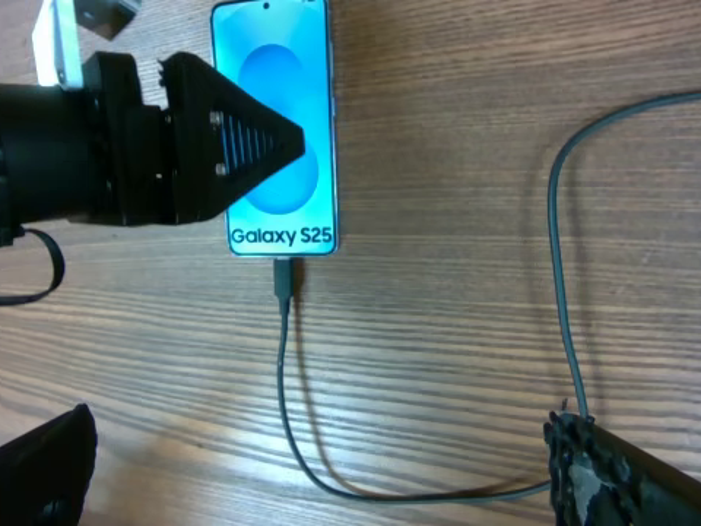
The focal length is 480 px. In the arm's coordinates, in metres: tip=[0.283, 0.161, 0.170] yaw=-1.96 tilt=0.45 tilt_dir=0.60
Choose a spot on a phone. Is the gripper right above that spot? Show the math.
Phone: at (272, 34)
Going straight down, the gripper lands at: (449, 268)
Offset right in the image ~ -0.101 m
Offset up in the image ~ 0.127 m
Image right, in the arm's axes = (cos(yaw), sin(yaw)) = (cos(-1.96), sin(-1.96)) = (-0.379, -0.925)
Image up, in the arm's axes = (-sin(yaw), cos(yaw)) = (0.925, -0.379)
Move = offset right * image right + offset up * image up = -0.101 * (-0.379, -0.925) + 0.127 * (0.925, -0.379) = (0.156, 0.045) m
Goal = tip + move = (0.283, 0.161) + (0.156, 0.045) = (0.439, 0.206) m
Distance to move = sqrt(0.156**2 + 0.045**2) = 0.162 m
Lined up (within 0.02 m)? 0.162 >= 0.02, so no
